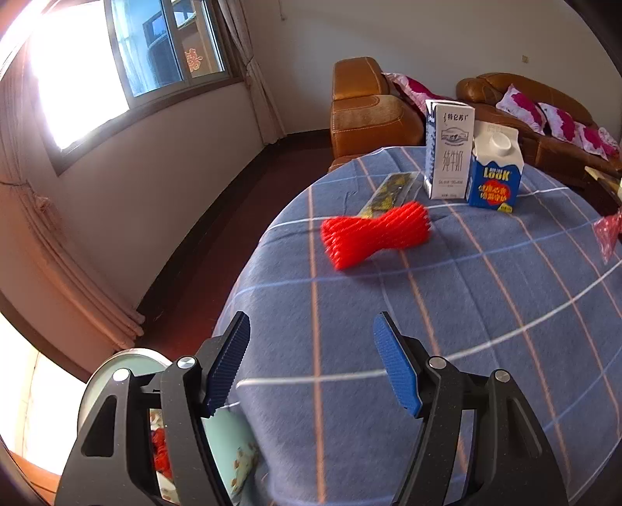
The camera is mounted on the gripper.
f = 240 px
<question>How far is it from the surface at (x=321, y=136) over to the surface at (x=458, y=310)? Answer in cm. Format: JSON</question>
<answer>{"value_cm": 248.1}</answer>
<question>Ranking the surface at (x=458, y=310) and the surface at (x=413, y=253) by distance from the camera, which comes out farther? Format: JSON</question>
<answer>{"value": "surface at (x=413, y=253)"}</answer>
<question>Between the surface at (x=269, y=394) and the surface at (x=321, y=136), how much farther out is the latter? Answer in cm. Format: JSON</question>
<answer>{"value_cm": 214.2}</answer>
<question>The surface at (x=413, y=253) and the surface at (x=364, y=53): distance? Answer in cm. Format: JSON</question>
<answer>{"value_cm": 236.4}</answer>
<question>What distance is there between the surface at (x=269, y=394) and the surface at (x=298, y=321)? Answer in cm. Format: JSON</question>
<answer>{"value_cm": 6.4}</answer>
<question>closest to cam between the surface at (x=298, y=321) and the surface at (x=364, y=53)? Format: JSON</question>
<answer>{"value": "surface at (x=298, y=321)"}</answer>
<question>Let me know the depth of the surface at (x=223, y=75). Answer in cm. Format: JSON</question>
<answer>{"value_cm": 152.3}</answer>
